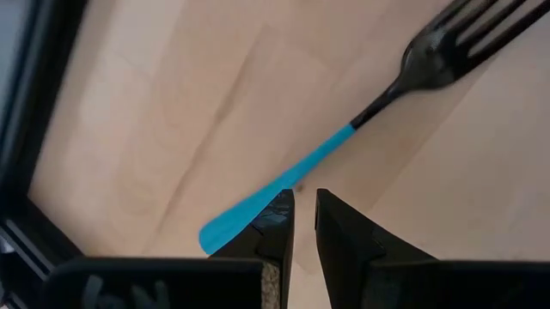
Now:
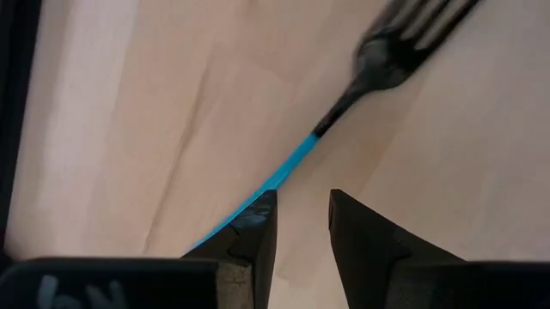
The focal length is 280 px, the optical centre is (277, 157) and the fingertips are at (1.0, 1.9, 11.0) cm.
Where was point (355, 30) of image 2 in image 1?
[407, 29]
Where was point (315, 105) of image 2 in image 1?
[354, 99]
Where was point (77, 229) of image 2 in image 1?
[96, 196]
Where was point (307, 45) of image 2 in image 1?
[356, 40]
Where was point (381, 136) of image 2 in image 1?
[415, 136]
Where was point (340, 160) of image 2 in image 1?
[370, 156]
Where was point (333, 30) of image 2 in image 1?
[385, 27]
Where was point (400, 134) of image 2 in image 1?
[436, 135]
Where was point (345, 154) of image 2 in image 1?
[376, 150]
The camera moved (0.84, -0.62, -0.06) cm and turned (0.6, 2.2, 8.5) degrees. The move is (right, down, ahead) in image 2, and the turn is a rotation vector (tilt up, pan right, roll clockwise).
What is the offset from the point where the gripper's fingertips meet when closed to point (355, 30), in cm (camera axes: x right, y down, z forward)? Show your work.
Match in image 1: (407, 29)
Lens distortion: small
Without the rotation = (407, 29) rotated by (-0.6, -2.2, -8.5) degrees = (374, 18)
Shift in x = 374 - 355 = 19 px
Pixels from centre = 374 - 277 = 97 px
Depth = (focal length * move right - pixels from centre * move ahead) / shift = (280 * 0.84 - 97 * (-0.06)) / 19 = (235.2 - (-5.82)) / 19 = 241.02 / 19 = 12.7 cm
Right of the camera = (x - centre x) * depth / focal length = (355 - 277) * 12.7 / 280 = 3.5 cm
Down from the camera = (y - centre y) * depth / focal length = (30 - 157) * 12.7 / 280 = -5.8 cm
Offset = (right, down, depth) - fingertips = (3.5, -5.8, 12.7) - (1.0, 1.9, 11.0) = (2.5, -7.7, 1.7) cm
Would the fingertips close on that exact spot? no
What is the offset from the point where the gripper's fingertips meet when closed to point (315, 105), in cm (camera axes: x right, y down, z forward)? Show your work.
Match in image 1: (354, 99)
Lens distortion: small
Without the rotation = (354, 99) rotated by (-0.6, -2.2, -8.5) degrees = (333, 93)
Shift in x = 333 - 315 = 18 px
Pixels from centre = 333 - 277 = 56 px
Depth = (focal length * move right - pixels from centre * move ahead) / shift = (280 * 0.84 - 56 * (-0.06)) / 18 = (235.2 - (-3.36)) / 18 = 238.56 / 18 = 13.3 cm
Right of the camera = (x - centre x) * depth / focal length = (315 - 277) * 13.3 / 280 = 1.8 cm
Down from the camera = (y - centre y) * depth / focal length = (105 - 157) * 13.3 / 280 = -2.5 cm
Offset = (right, down, depth) - fingertips = (1.8, -2.5, 13.3) - (1.0, 1.9, 11.0) = (0.8, -4.4, 2.3) cm
Would the fingertips close on that exact spot? no
